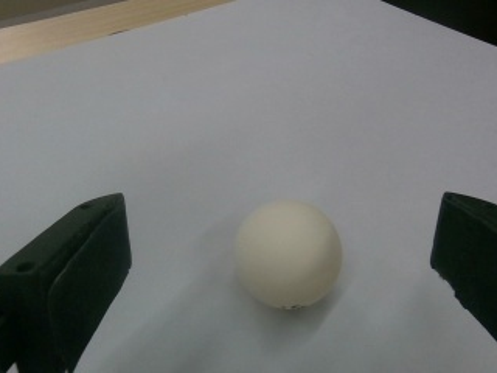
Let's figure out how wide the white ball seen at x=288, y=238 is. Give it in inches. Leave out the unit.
1.4

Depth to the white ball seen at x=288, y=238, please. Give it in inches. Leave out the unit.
4.4

